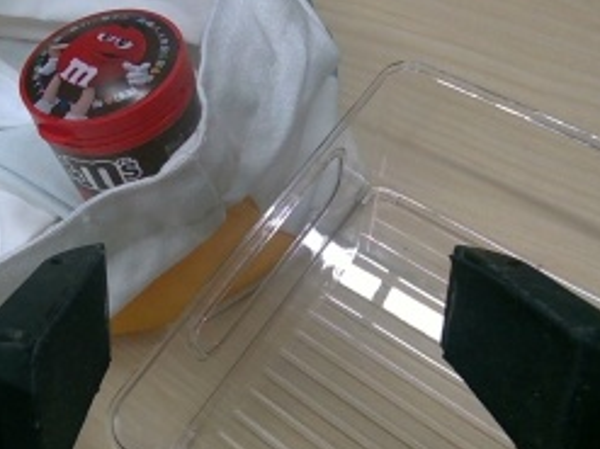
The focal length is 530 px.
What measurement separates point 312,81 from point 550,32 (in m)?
0.19

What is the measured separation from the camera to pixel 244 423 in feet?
0.67

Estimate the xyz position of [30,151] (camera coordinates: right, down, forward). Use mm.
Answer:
(-132, -36, 245)

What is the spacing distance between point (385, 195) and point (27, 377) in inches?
8.19

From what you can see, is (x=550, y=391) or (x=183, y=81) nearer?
(x=550, y=391)

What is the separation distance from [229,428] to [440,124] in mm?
177

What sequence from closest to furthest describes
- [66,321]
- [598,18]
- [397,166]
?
[66,321] < [397,166] < [598,18]

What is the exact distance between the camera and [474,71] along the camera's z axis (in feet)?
0.96

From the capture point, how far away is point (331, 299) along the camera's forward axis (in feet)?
0.75

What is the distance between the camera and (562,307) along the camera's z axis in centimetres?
8.2

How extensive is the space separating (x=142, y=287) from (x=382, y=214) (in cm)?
13.1

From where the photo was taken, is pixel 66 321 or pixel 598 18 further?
pixel 598 18

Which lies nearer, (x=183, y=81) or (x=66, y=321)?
(x=66, y=321)

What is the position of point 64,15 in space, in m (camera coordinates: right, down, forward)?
(-0.125, -0.111, 0.270)

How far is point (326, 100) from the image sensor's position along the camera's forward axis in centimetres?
21.3

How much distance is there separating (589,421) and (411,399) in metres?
0.14

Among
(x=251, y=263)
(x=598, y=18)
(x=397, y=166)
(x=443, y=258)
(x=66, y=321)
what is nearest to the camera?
(x=66, y=321)

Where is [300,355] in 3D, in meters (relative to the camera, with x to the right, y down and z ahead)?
(0.000, 0.054, 0.217)

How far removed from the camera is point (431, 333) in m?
0.22

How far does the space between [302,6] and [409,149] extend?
4.15 inches

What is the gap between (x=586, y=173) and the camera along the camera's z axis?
260 millimetres

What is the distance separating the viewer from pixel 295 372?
8.41 inches

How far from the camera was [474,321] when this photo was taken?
98mm
